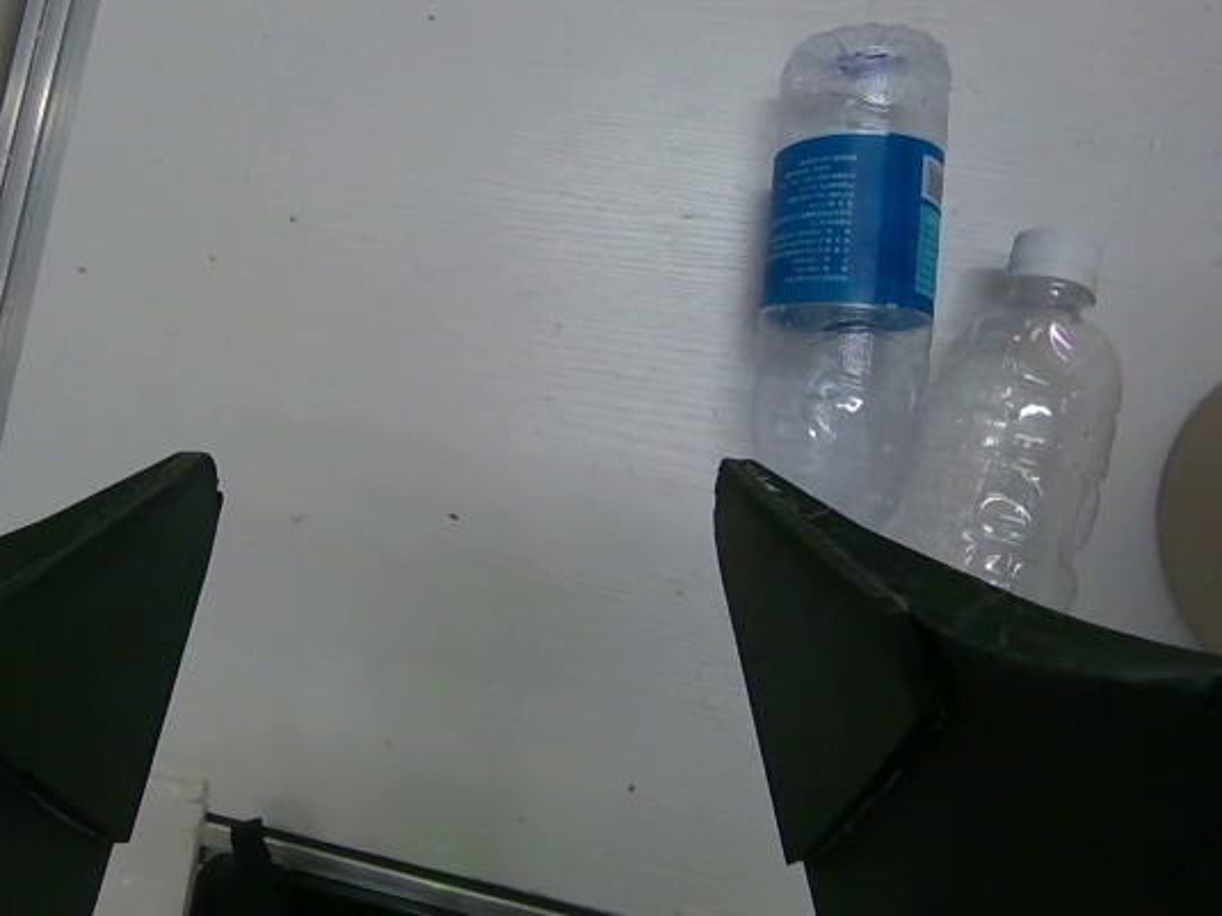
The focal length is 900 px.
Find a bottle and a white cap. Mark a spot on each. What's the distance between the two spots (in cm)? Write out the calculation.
Bottle: pixel (841, 366), depth ≈ 33.5 cm
White cap: pixel (1049, 252), depth ≈ 32.9 cm
Offset in the image plane ≈ 8.7 cm
Depth offset = 33.5 - 32.9 = 0.6 cm
Distance = √(offset in the image plane² + depth offset²) = √(8.7² + 0.6²) = 8.7 cm
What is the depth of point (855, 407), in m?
0.337
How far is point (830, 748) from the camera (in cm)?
9.8
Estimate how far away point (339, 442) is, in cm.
40.6
